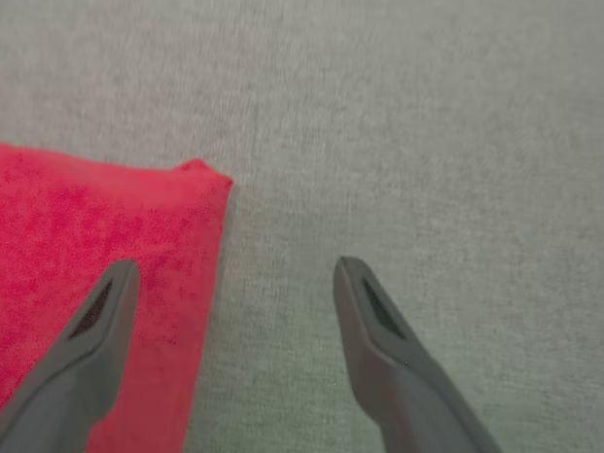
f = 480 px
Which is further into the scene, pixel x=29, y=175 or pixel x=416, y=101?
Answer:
Pixel x=416, y=101.
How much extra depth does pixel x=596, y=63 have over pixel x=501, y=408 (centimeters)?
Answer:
8.4 centimetres.
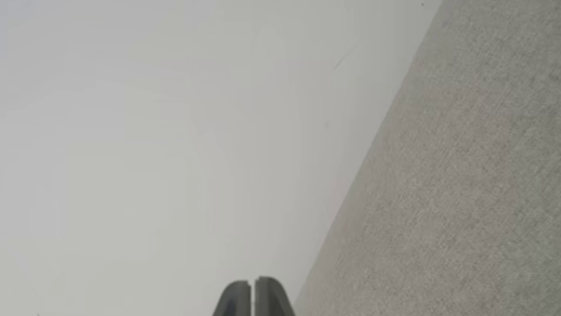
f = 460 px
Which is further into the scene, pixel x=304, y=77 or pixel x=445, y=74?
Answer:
Pixel x=304, y=77.
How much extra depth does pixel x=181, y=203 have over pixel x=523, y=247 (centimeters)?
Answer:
34.2 centimetres.
